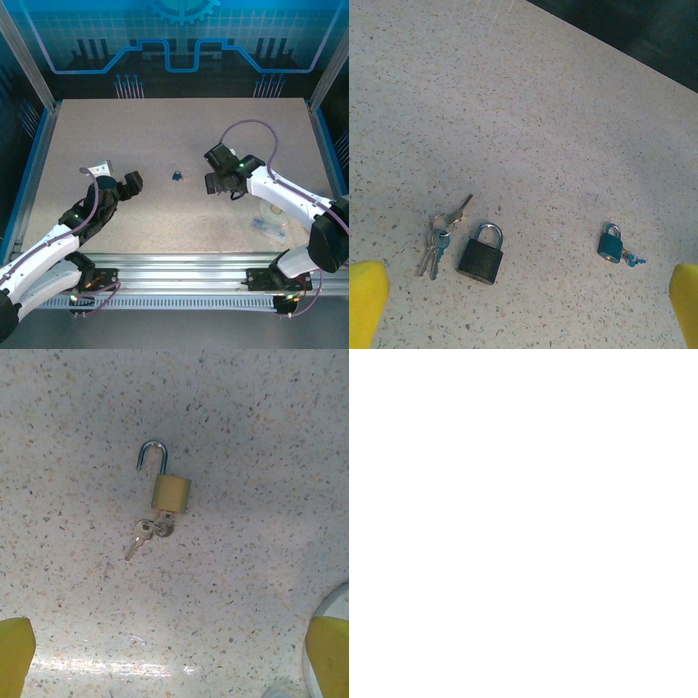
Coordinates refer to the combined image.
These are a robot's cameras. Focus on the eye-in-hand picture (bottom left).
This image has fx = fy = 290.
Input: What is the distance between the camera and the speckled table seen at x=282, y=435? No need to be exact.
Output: Around 22 centimetres
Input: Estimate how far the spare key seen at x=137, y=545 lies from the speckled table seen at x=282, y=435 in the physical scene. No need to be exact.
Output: Around 14 centimetres
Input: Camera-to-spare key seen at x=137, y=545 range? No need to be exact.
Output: Around 20 centimetres
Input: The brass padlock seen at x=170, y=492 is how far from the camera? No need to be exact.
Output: Around 20 centimetres
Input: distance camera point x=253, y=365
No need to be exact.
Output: Around 22 centimetres
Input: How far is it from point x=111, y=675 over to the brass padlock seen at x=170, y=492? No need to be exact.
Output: Around 14 centimetres
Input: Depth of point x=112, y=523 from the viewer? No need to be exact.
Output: Around 20 centimetres
